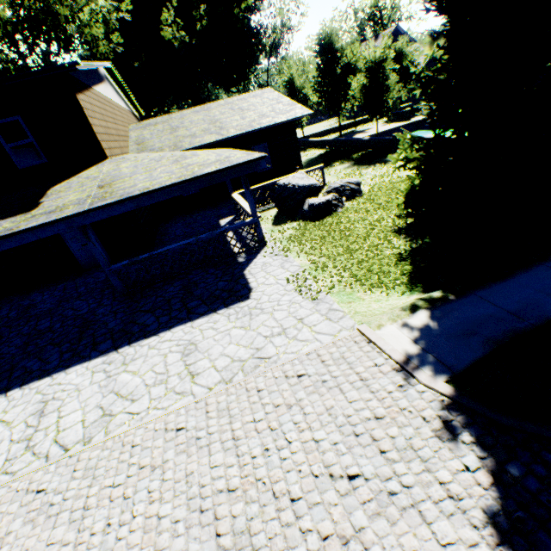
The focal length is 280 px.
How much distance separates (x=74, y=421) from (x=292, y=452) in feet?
13.8

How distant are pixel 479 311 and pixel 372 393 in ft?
8.39

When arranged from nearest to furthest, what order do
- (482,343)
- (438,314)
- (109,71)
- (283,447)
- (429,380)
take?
(283,447), (429,380), (482,343), (438,314), (109,71)

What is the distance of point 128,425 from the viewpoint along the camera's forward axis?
4727 millimetres

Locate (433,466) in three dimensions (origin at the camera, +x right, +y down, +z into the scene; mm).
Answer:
(1812, 2187, 3160)

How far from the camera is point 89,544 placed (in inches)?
130

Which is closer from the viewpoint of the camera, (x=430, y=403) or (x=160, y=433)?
(x=430, y=403)

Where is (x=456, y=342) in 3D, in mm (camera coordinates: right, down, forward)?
(2919, 1075, 4438)

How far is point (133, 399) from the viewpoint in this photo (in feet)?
17.0

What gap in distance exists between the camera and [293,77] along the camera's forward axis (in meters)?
29.8

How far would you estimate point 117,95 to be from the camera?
19.0 metres

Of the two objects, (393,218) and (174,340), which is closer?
(174,340)

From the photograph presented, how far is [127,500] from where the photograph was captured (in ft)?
12.0

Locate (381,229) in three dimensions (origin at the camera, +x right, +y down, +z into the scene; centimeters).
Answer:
(333, -144, 864)

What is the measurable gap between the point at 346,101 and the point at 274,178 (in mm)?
11880

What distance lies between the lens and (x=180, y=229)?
14.6 metres

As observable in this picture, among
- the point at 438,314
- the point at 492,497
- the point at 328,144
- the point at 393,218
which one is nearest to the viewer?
the point at 492,497

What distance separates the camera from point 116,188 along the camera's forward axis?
8.12m

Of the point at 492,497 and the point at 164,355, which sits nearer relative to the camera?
the point at 492,497

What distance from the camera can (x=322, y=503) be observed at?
3117 mm

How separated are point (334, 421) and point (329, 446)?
1.15 feet

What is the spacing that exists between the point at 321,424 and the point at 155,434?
8.80 ft

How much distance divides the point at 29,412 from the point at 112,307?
3.58 m
